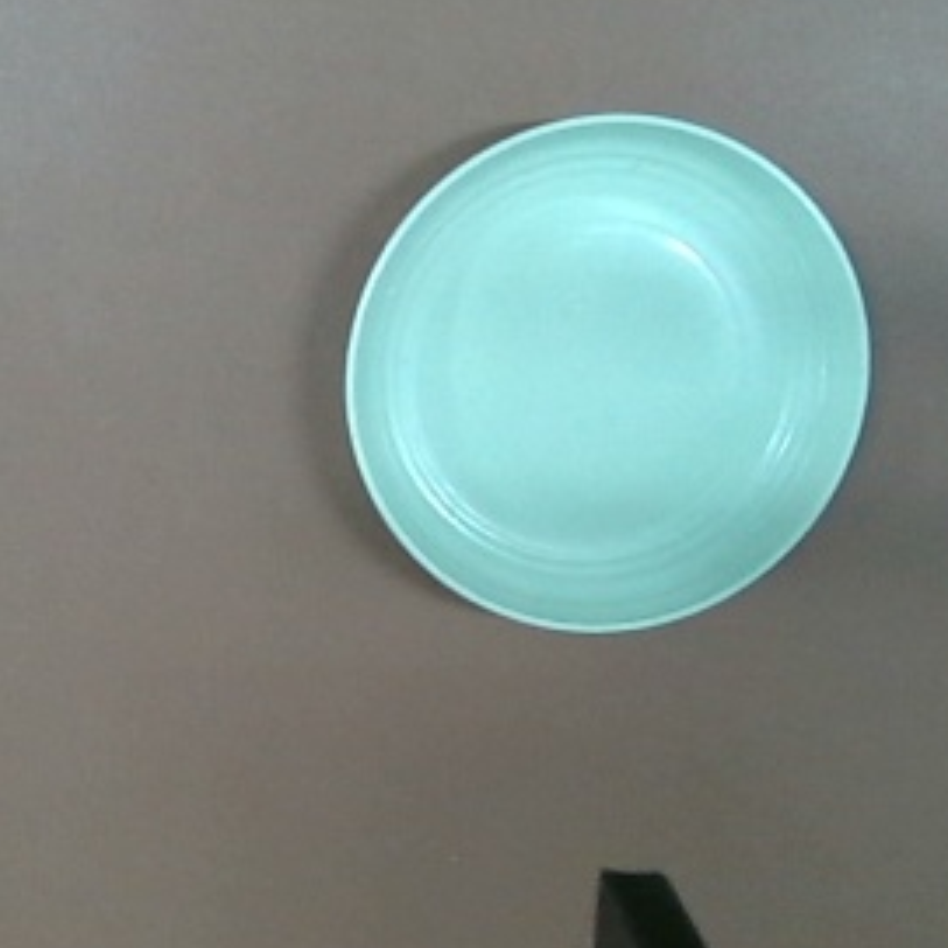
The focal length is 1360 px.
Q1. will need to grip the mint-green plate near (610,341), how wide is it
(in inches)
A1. Around 7.8 inches

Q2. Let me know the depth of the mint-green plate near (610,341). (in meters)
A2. Around 0.532 meters

